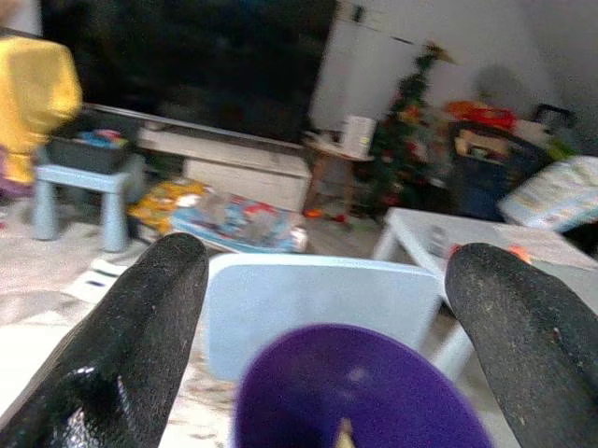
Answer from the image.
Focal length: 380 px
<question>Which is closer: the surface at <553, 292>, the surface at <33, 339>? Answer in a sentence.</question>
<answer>Of the surface at <553, 292> and the surface at <33, 339>, the lower depth value goes to the surface at <553, 292>.</answer>
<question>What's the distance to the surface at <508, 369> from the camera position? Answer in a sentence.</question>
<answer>In camera coordinates, the surface at <508, 369> has a depth of 7.7 centimeters.</answer>
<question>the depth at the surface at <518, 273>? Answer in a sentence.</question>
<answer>The surface at <518, 273> appears at a camera distance of 7.6 centimeters.</answer>
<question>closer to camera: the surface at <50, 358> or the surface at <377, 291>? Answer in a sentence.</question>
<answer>Comparing the surface at <50, 358> with the surface at <377, 291>, the nearer to the camera is the surface at <50, 358>.</answer>
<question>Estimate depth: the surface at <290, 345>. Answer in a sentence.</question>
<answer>From where the picture was taken, the surface at <290, 345> is about 47.4 centimeters away.</answer>
